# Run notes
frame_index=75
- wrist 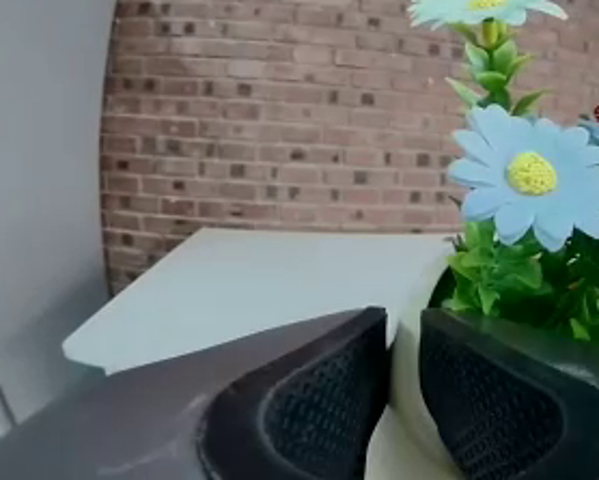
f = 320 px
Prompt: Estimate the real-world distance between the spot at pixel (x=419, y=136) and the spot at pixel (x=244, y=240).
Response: roughly 0.587 metres

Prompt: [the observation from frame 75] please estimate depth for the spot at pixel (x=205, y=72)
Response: It's roughly 0.882 metres from the lens.

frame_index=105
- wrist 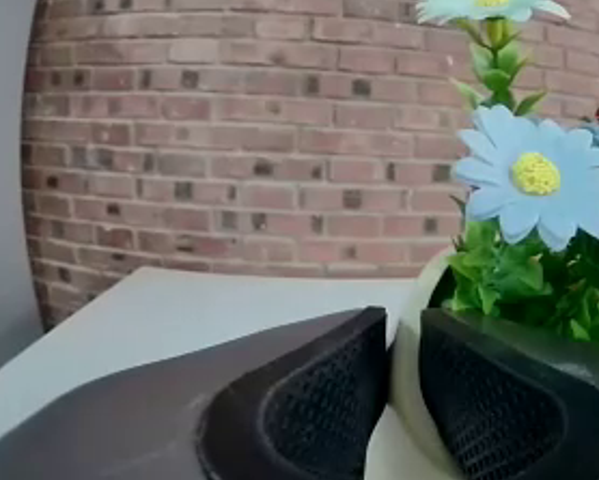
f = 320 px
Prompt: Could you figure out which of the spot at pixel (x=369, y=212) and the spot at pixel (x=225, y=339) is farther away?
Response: Farther: the spot at pixel (x=369, y=212)

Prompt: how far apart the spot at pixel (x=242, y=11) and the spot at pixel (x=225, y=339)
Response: I get 0.611 metres.

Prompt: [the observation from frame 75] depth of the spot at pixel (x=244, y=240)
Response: Looks like 0.923 metres.

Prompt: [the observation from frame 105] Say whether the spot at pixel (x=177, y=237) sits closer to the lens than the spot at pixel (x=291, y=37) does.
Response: no

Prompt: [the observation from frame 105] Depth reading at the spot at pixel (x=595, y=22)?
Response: It's 0.461 metres away.

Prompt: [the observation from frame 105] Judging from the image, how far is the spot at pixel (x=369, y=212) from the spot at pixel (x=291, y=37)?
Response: Close to 0.403 metres.

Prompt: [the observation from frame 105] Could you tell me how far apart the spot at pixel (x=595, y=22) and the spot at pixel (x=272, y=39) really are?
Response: It comes to 0.806 metres.

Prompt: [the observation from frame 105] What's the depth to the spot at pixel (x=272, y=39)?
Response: It's roughly 0.595 metres from the lens.

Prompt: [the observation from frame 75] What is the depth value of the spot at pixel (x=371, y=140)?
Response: The spot at pixel (x=371, y=140) sits about 0.911 metres away.

